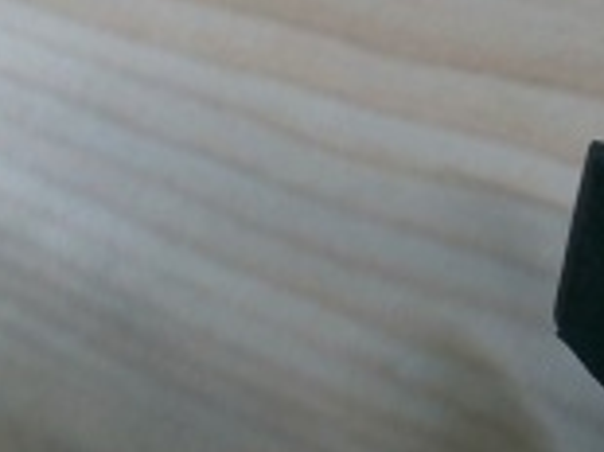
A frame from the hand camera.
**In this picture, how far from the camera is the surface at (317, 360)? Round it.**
Looks like 12 cm.

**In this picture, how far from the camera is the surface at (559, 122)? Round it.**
Looks like 14 cm.

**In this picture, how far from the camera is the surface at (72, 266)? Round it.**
Looks like 12 cm.

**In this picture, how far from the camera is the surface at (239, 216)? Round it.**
Looks like 13 cm.

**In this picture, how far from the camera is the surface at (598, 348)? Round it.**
Looks like 10 cm.

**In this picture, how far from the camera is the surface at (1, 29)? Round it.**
Looks like 14 cm.

